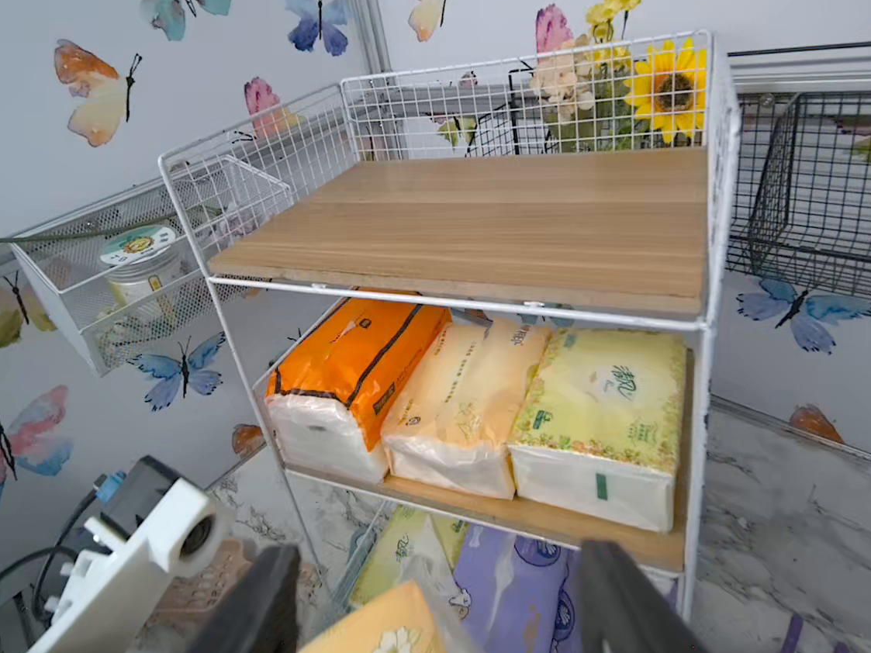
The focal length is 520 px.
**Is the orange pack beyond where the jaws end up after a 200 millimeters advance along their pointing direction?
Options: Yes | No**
Yes

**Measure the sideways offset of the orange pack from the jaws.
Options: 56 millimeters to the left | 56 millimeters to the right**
56 millimeters to the left

